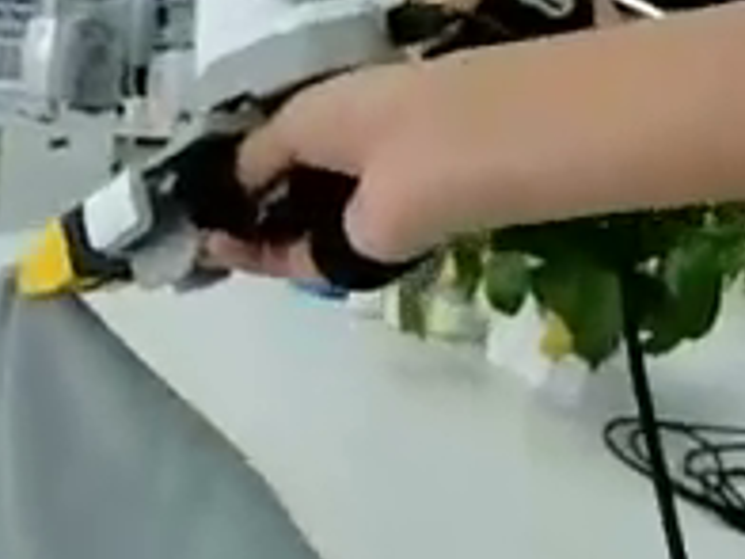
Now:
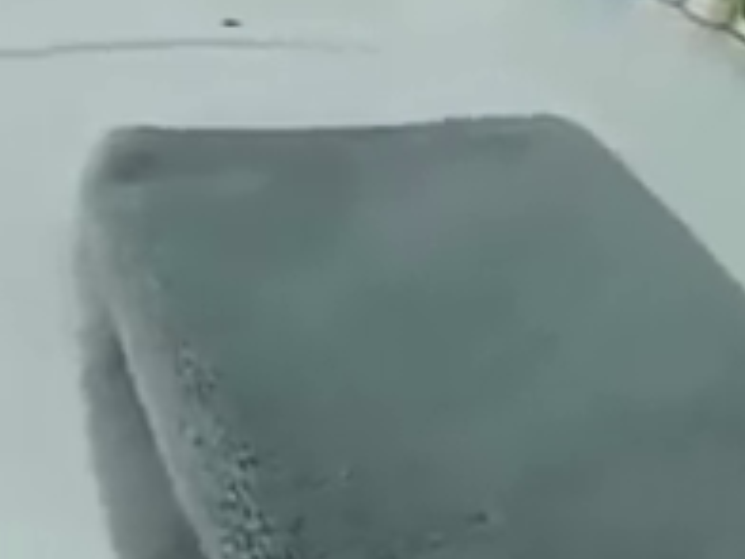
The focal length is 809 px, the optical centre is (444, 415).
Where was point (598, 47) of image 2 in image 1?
[263, 391]
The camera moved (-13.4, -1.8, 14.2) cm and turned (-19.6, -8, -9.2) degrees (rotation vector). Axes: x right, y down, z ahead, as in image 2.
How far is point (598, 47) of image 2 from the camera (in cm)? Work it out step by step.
Match in image 1: (263, 391)
Lens distortion: too large to triangulate
Depth: about 46.9 cm
